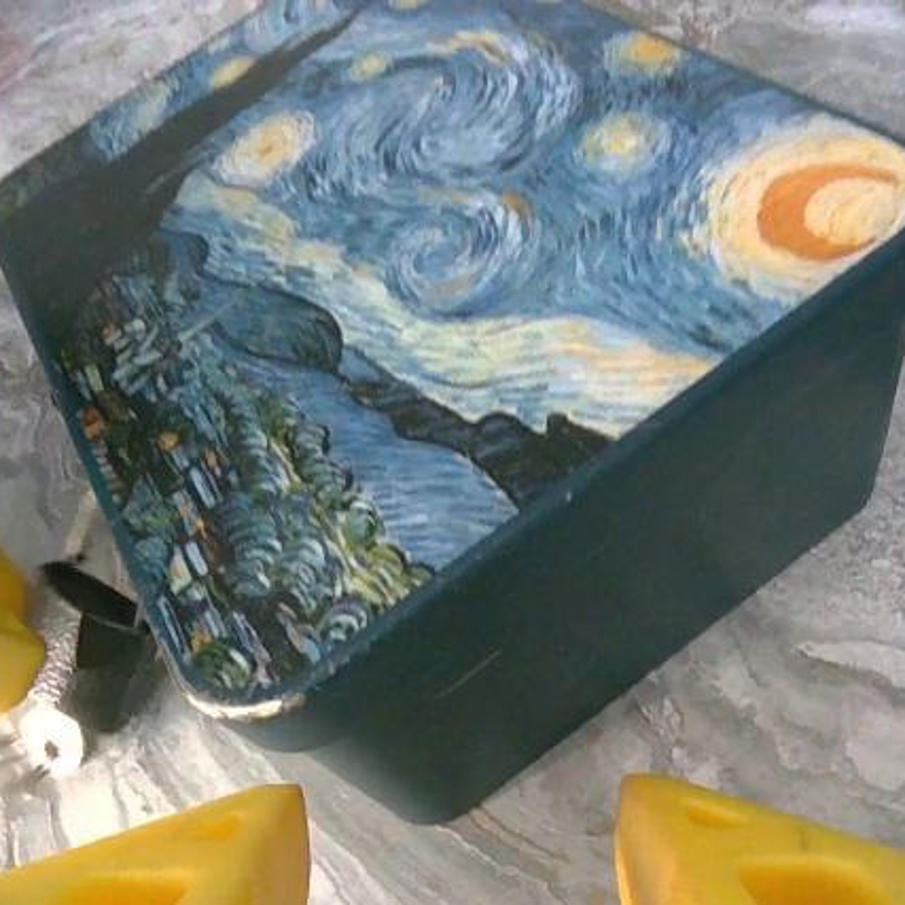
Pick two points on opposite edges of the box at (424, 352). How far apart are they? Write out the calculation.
True size ≈ 12.7 cm
Opposite edges: (130, 573), (778, 87)
Size in pixels = √((778 - 130)² + (573 - 87)²) = 810 px
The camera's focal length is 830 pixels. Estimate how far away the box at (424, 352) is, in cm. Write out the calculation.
Distance = focal length × true size / size in pixels = 830 × 12.7 / 810 = 13.0 cm
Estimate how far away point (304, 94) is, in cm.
17.8
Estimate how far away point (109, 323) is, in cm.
15.5
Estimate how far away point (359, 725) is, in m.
0.113
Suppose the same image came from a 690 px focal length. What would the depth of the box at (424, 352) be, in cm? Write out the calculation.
Distance = focal length × true size / size in pixels = 690 × 12.7 / 810 = 10.8 cm
